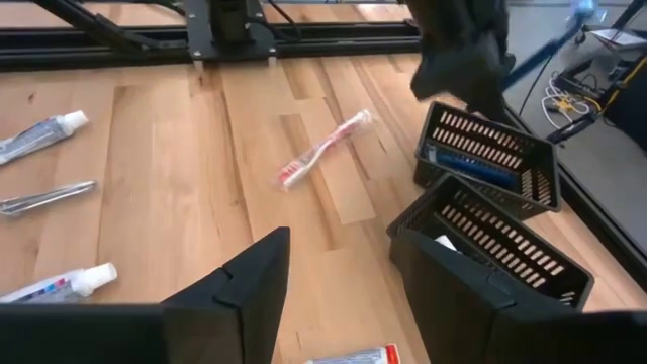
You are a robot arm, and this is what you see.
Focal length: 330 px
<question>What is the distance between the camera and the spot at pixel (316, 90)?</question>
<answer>Approximately 48.1 cm.</answer>
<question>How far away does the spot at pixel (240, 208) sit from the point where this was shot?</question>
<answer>I'd say 34.2 cm.</answer>
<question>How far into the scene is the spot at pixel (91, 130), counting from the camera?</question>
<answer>37.9 cm, roughly.</answer>
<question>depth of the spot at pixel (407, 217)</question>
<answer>Around 30.3 cm.</answer>
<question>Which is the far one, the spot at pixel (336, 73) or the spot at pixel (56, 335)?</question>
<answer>The spot at pixel (336, 73) is further.</answer>
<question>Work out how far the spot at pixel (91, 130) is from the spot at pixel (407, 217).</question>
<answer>I'd say 36.6 cm.</answer>
